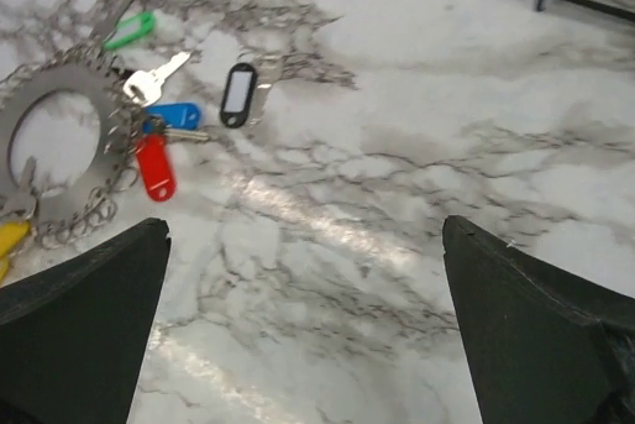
Question: Suppose the blue-tagged key at [183, 115] gets flicked horizontally so it crosses the whole picture before leaving. Does it go right or left?
[A] left [B] right
Answer: B

Question: Is it true that the blue-tagged key at [183, 115] is anywhere but the right half of the image?
[A] no [B] yes
Answer: B

Question: Which side of the image centre has room free of the red-tagged key at [158, 177], left or right?
[A] left [B] right
Answer: B

